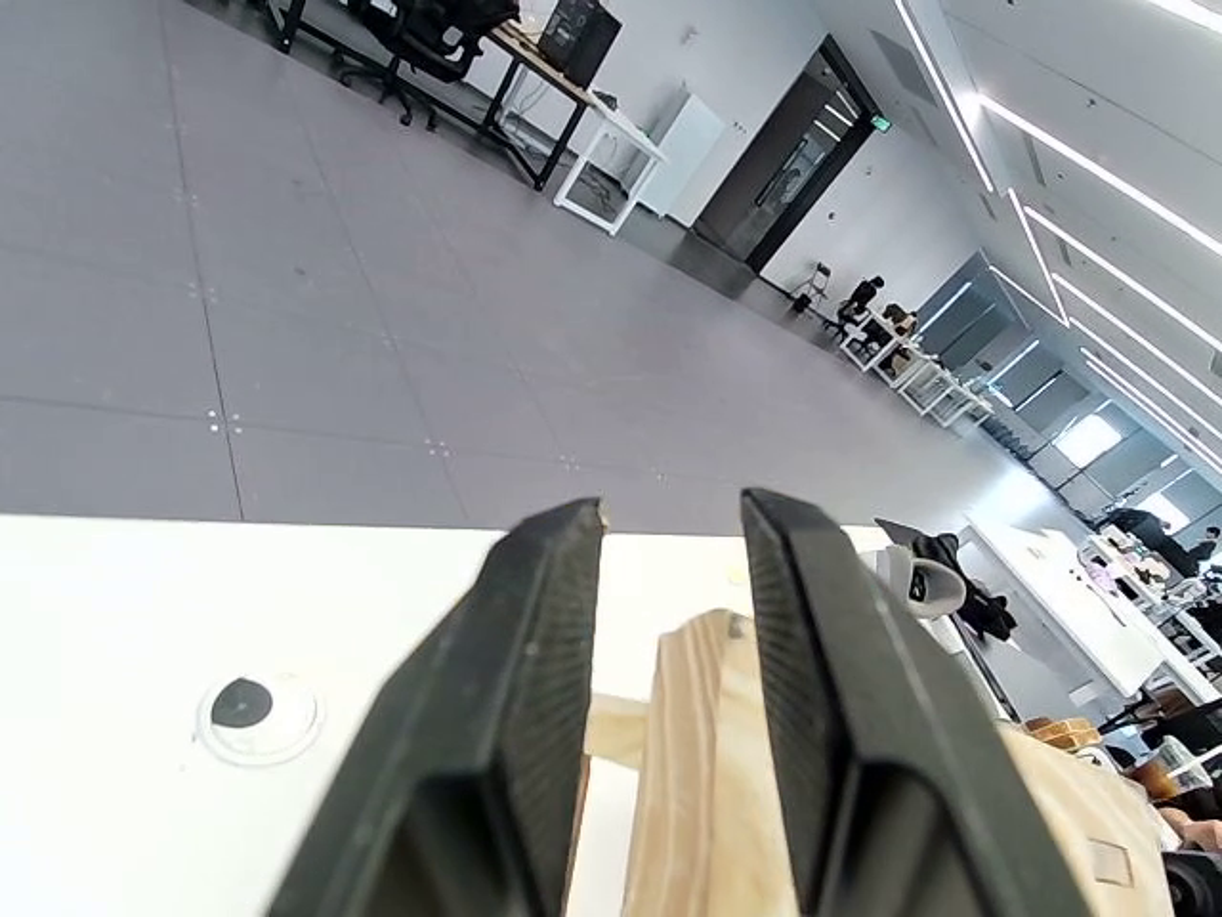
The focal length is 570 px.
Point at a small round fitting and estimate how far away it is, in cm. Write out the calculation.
Position in the image: (254, 705)
Edges: (259, 675), (259, 765)
Apparent span = 765 − 675 = 90 px
Actual span ≈ 5.3 cm
Distance from the camera = focal length × actual span ÷ apparent span = 570 × 5.3 ÷ 90 = 33.6 cm
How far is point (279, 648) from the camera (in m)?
0.37
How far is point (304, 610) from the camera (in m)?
0.40
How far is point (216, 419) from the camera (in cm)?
134.9
